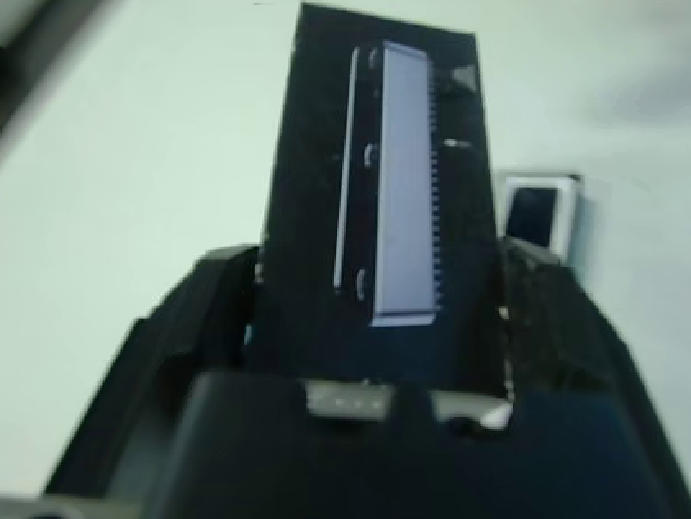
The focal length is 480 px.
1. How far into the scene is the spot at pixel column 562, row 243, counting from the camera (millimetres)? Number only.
271
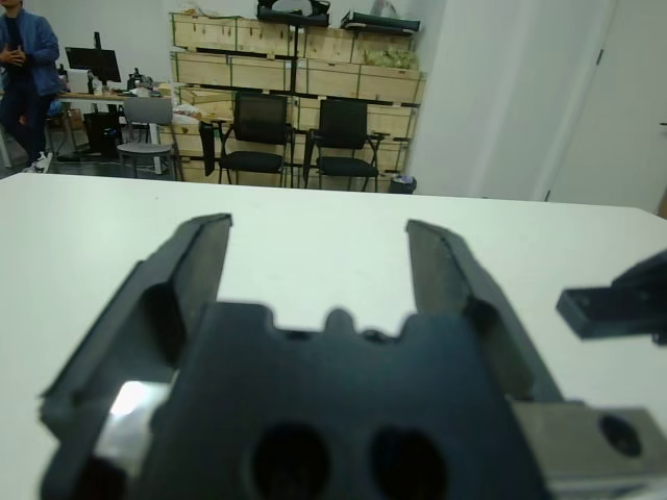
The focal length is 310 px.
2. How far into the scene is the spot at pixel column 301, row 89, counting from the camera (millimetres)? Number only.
2585
